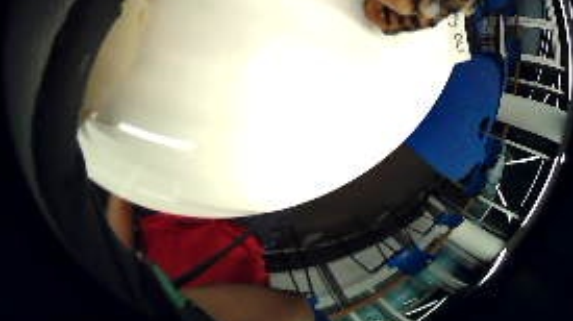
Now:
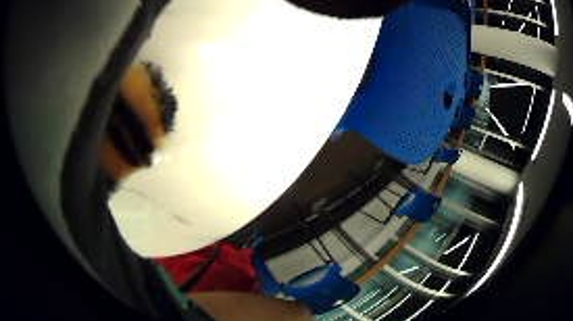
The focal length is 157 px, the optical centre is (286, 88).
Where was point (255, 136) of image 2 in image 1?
[423, 69]
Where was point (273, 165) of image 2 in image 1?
[420, 96]
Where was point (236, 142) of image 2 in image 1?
[418, 67]
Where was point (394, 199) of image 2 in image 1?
[388, 252]
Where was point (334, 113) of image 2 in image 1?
[440, 83]
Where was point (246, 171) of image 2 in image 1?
[413, 91]
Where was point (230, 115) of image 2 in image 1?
[421, 50]
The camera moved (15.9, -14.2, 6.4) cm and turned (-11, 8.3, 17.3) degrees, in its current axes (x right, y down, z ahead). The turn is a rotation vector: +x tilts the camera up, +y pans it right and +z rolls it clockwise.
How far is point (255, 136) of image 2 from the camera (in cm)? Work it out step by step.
Match in image 1: (423, 69)
Lens distortion: too large to triangulate
Depth ≈ 11.1 cm
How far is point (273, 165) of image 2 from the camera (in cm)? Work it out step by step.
Match in image 1: (420, 96)
Lens distortion: too large to triangulate
Depth ≈ 12.8 cm
